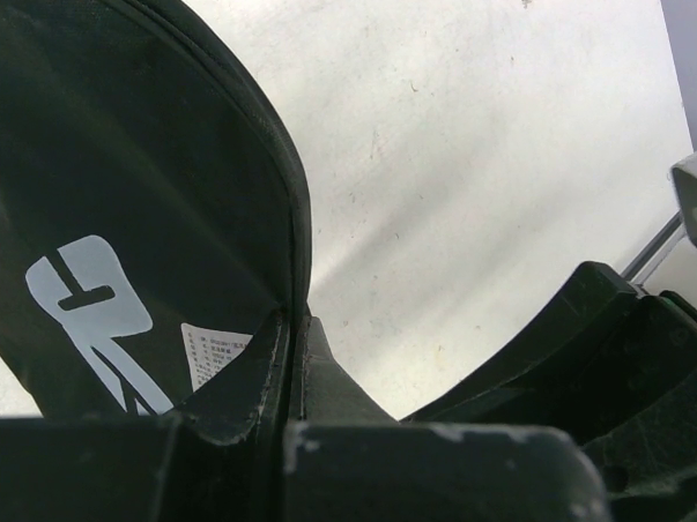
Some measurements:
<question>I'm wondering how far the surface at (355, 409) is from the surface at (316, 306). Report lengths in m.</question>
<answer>about 0.302 m</answer>
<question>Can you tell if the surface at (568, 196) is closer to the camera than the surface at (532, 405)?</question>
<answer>no</answer>
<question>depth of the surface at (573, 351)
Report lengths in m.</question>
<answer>about 0.197 m</answer>
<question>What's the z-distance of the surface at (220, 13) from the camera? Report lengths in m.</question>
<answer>about 0.311 m</answer>
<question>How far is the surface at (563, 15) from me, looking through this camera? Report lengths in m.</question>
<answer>about 0.469 m</answer>
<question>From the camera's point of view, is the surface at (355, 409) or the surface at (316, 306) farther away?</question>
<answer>the surface at (316, 306)</answer>
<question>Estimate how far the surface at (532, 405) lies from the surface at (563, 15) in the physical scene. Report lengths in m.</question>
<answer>about 0.405 m</answer>
